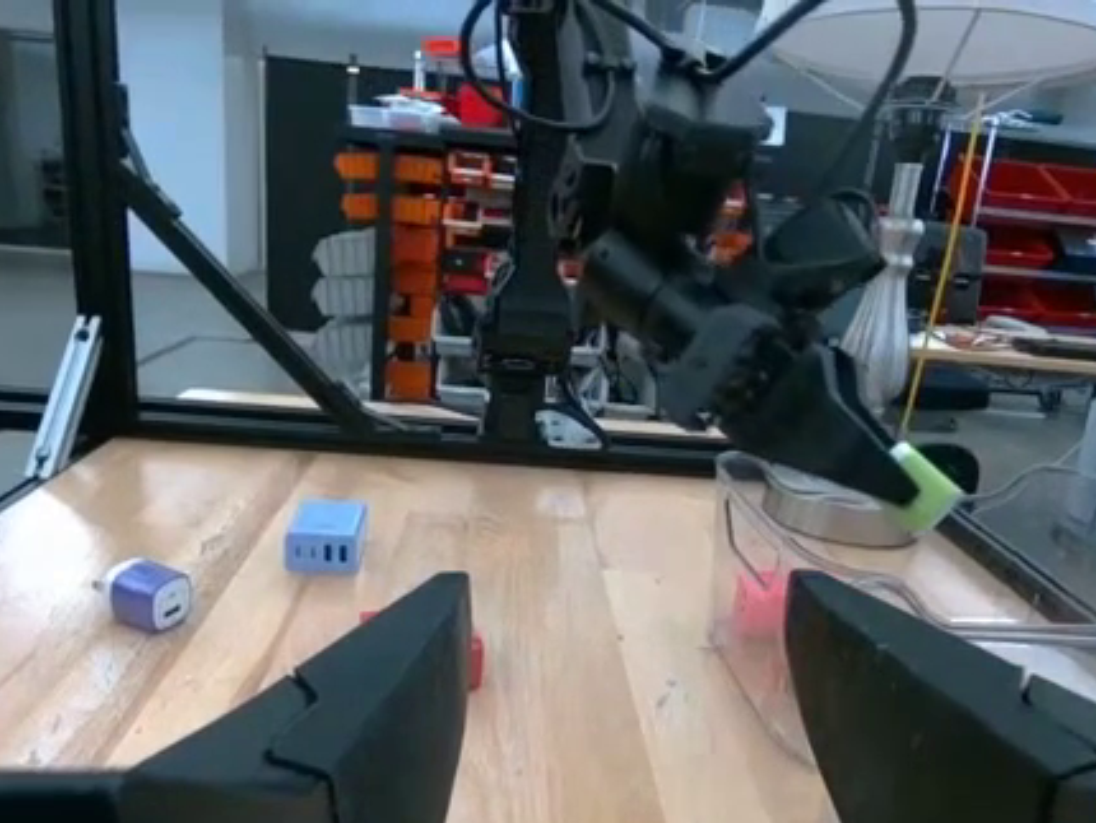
Question: Jaw opening for the light blue charger?
Answer: 0.047 m, roughly.

Question: the depth at the light blue charger?
Answer: Close to 0.515 m.

